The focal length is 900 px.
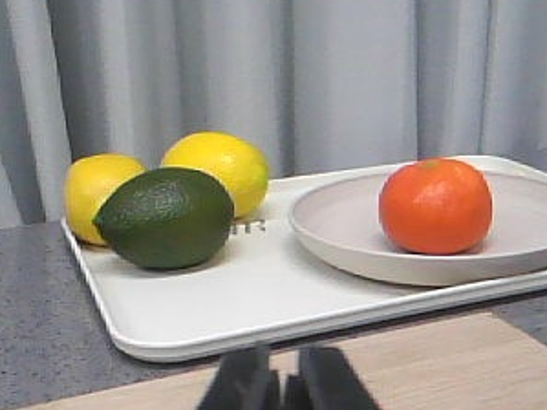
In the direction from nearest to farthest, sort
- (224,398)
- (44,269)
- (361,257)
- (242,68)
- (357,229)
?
1. (224,398)
2. (361,257)
3. (44,269)
4. (357,229)
5. (242,68)

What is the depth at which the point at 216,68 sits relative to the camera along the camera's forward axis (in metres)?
0.733

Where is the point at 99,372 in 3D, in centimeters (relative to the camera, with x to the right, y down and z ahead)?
(-8.7, 8.3, 45.1)

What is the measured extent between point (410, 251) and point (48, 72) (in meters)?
0.296

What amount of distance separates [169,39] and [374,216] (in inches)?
8.89

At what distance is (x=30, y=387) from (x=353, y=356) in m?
0.157

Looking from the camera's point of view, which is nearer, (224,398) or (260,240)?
(224,398)

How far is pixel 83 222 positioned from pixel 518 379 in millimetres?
311

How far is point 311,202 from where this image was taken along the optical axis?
0.636 metres

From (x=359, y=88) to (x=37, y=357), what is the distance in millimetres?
391

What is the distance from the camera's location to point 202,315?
0.503 meters

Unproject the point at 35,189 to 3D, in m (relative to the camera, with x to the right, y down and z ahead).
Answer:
(-0.182, -0.012, 0.693)

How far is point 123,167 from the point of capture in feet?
1.983

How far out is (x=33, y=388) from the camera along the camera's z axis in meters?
0.437

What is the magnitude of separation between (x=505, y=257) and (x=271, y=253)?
16.1 centimetres

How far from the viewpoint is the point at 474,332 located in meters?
0.444

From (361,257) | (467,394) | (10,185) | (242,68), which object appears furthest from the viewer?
(242,68)

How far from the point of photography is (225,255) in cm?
59.2

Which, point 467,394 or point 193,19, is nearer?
point 467,394

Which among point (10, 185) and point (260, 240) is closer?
point (260, 240)

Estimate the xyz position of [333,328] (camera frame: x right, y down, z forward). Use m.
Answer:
(0.032, 0.065, 0.477)

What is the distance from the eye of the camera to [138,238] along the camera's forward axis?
541 mm

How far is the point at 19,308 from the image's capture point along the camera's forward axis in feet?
1.741
